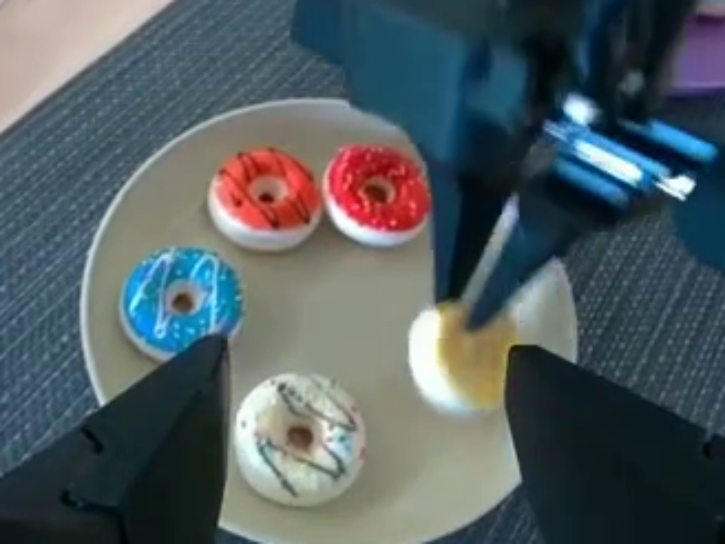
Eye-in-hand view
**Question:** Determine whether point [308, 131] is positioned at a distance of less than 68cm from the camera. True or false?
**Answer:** True

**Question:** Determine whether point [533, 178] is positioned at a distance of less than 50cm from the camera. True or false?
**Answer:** True

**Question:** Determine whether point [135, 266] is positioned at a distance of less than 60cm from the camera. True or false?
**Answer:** True

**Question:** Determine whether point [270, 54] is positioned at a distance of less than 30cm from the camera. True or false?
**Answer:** False

